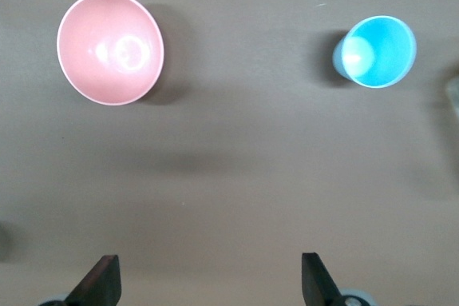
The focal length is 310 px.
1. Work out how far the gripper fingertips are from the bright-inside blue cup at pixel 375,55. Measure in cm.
Around 35.7 centimetres to the bright-inside blue cup at pixel 375,55.
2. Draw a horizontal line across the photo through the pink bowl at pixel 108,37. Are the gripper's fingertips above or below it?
In the photo, the gripper's fingertips are below the pink bowl at pixel 108,37.
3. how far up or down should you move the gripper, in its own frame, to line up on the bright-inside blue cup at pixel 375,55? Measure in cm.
The up/down move of the end effector in its own frame that lines it up with the bright-inside blue cup at pixel 375,55 is 14.8 centimetres up.
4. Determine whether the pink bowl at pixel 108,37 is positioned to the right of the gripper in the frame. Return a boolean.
false
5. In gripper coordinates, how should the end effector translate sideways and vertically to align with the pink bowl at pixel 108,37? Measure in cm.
The in-plane displacement from the gripper axis to the pink bowl at pixel 108,37 amounts to 15.0 centimetres left and 17.2 centimetres up.
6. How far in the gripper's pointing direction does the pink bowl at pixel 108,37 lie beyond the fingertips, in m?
It's 0.265 metres.
